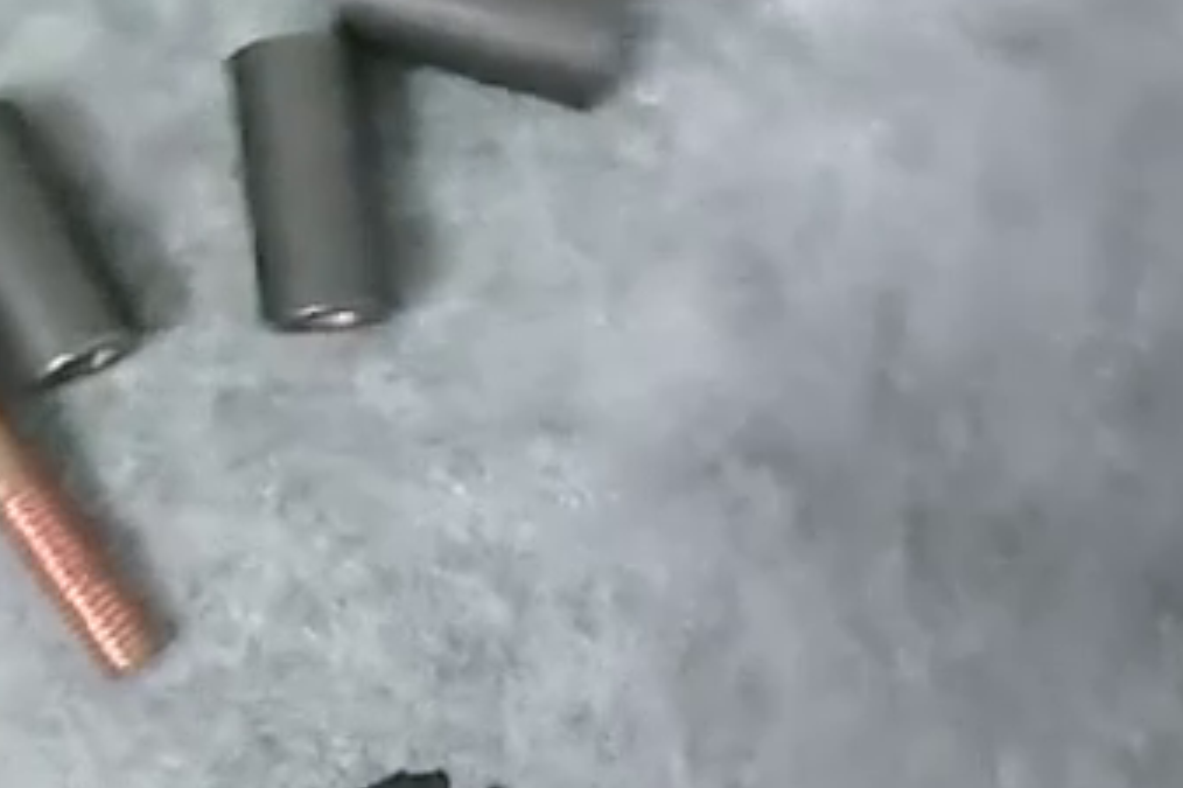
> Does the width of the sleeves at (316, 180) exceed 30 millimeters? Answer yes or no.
no
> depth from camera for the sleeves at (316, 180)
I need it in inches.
7.8 inches
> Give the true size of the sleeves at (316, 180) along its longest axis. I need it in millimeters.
36 millimeters
